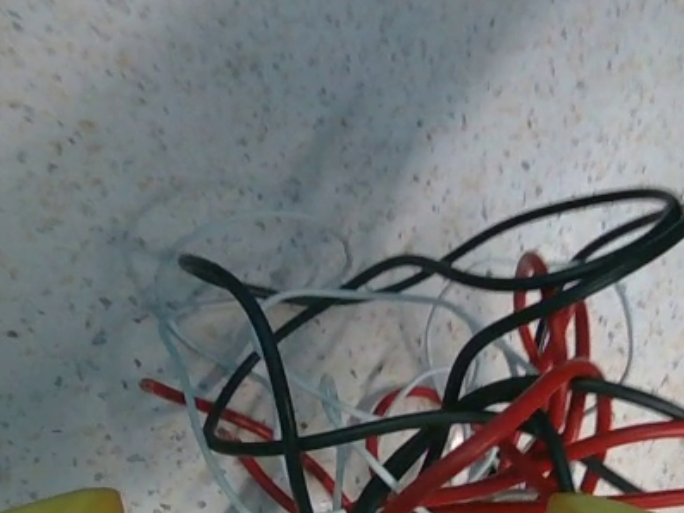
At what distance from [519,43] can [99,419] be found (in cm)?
20.5

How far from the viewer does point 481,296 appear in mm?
225

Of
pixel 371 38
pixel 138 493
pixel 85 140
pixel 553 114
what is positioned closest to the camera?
pixel 138 493

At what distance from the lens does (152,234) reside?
18.8cm

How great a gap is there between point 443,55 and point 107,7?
0.12 metres

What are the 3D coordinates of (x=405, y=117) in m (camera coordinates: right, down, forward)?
(0.022, -0.048, 0.234)

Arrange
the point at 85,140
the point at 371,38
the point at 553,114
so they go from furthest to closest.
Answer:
the point at 553,114, the point at 371,38, the point at 85,140

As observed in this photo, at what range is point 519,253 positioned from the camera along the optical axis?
236 millimetres

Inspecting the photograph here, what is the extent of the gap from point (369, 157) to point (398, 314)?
5.3cm

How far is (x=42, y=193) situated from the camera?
7.06 inches

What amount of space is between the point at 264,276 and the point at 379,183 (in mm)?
52

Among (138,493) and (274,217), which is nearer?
(138,493)

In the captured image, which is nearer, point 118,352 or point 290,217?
point 118,352

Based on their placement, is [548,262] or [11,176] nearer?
[11,176]

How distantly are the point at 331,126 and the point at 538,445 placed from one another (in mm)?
128

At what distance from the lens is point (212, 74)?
0.21m

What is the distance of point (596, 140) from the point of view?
0.27m

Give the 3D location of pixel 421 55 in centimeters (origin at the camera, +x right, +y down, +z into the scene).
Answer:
(2.8, -7.2, 24.4)

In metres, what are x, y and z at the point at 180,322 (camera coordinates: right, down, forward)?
(-0.045, 0.018, 0.184)

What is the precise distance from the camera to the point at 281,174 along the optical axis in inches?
8.23

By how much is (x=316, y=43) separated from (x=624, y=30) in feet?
0.48

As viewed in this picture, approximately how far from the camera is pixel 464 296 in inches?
8.75

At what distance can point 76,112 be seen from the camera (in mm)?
190
